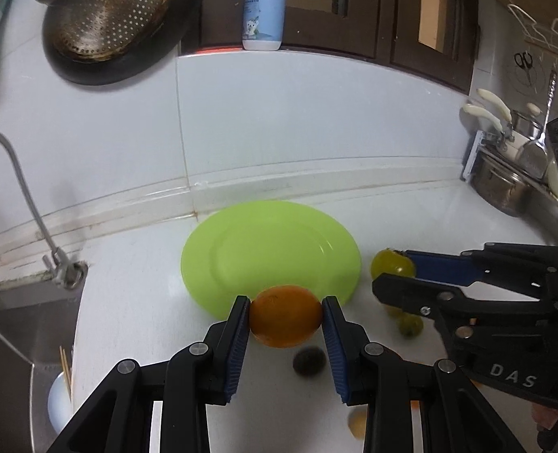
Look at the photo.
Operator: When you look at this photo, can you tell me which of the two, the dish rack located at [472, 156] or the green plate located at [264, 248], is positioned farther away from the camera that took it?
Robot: The dish rack, it's more distant.
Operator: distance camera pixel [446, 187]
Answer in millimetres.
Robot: About 535 millimetres from the camera.
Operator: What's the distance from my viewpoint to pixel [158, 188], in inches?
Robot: About 14.0 inches from the camera.
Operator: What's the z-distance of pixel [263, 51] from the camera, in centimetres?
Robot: 28.7 centimetres or so.
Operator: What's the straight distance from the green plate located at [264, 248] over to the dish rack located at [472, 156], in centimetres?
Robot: roughly 63.7 centimetres
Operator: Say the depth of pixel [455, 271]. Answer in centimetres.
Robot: Its depth is about 12.2 centimetres.
